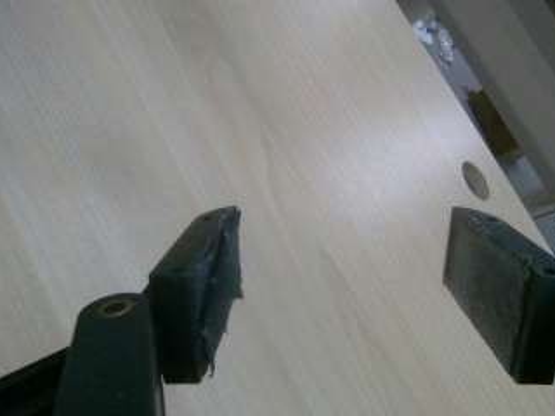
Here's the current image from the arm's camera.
The distance between the lens and point (460,300) is 93 millimeters.
Point (274,160) and point (319,333) differ in depth, and the closer of them is point (319,333).
Measured point to point, point (254,316) and point (300,111) are 167 millimeters apart.
The scene depth at point (254,316) is 210 millimeters.
From the lens, point (66,30) is about 220 millimeters away.
